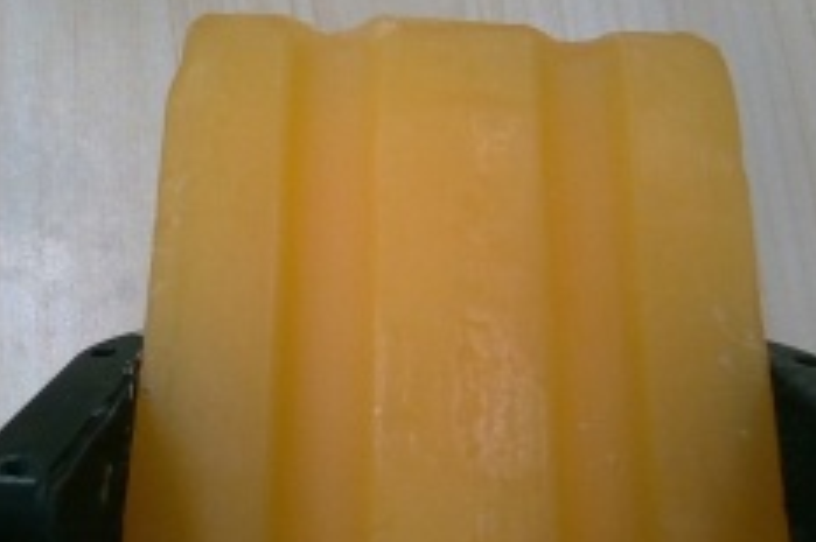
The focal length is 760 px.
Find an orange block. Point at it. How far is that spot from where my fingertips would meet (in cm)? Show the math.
Where the fingertips would meet: pixel (426, 362), depth ~ 11.2 cm
Orange block: pixel (457, 519), depth ~ 7.6 cm
Forward = object depth - fingertip depth = 7.6 - 11.2 = -3.6 cm
Right of the fingertips ~ 0.0 cm
Down from the fingertips ~ 1.4 cm
Straight-line distance = sqrt(forward**2 + right**2 + down**2) = sqrt((-3.6)**2 + 0.0**2 + 1.4**2) = 3.9 cm
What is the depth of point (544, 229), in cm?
8.3
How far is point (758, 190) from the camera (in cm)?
19.5
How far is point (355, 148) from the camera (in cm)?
8.5
